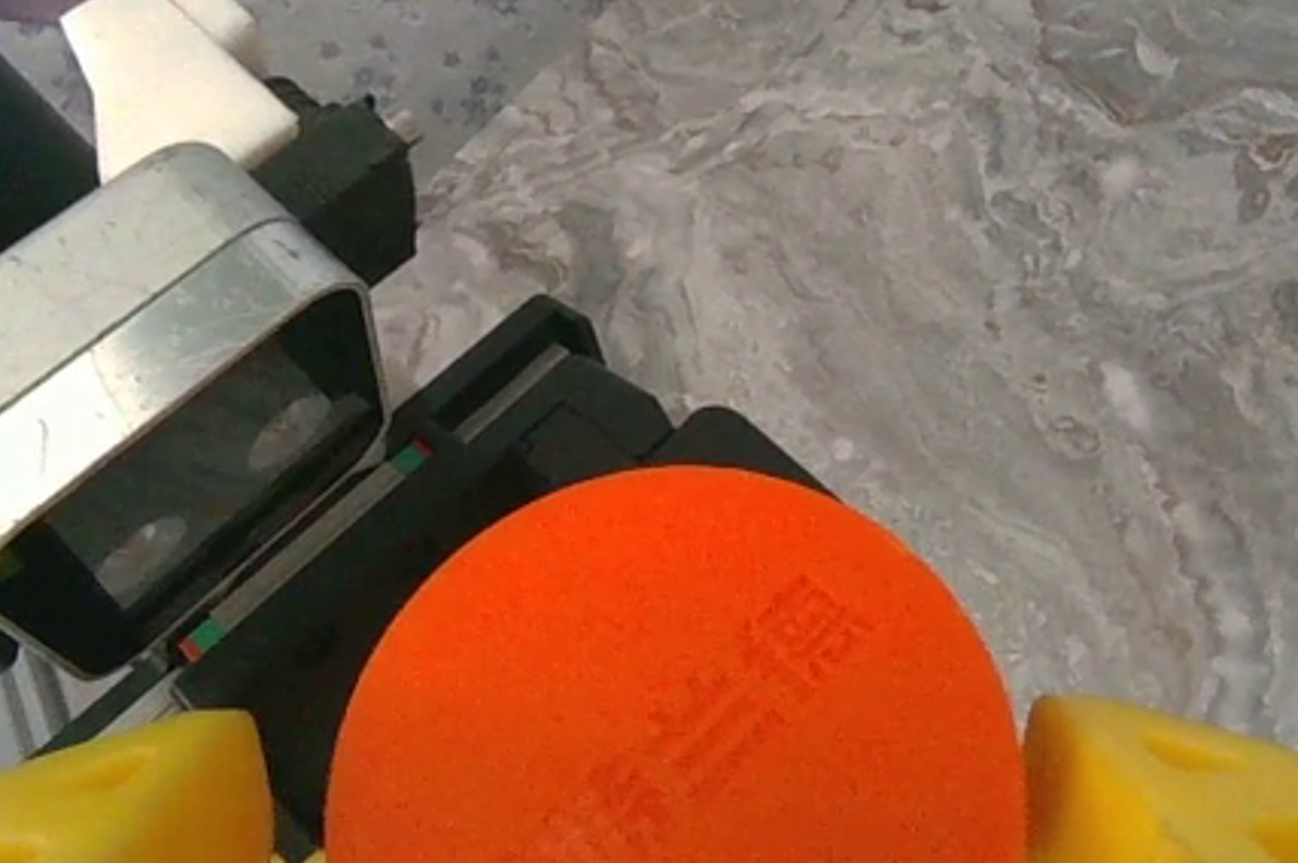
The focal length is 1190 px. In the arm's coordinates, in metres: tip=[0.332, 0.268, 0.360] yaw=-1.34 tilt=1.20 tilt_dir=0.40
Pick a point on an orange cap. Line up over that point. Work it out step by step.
Orange cap: at (676, 773)
Where the gripper would land: (643, 760)
Offset right in the picture ≈ 0.007 m
Offset up in the picture ≈ -0.006 m
Picture right, in the arm's axes = (cos(yaw), sin(yaw)) = (cos(-1.34), sin(-1.34)) = (0.229, -0.973)
Picture up, in the arm's axes = (-sin(yaw), cos(yaw)) = (0.973, 0.229)
Move = offset right * picture right + offset up * picture up = 0.007 * (0.229, -0.973) + (-0.006) * (0.973, 0.229) = (-0.004, -0.008) m
New position = tip + move = (0.332, 0.268) + (-0.004, -0.008) = (0.328, 0.260) m
Distance to move = sqrt((-0.004)^2 + (-0.008)^2) = 0.009 m
Lined up before the move (within 0.02 m)? 0.009 < 0.02, so yes
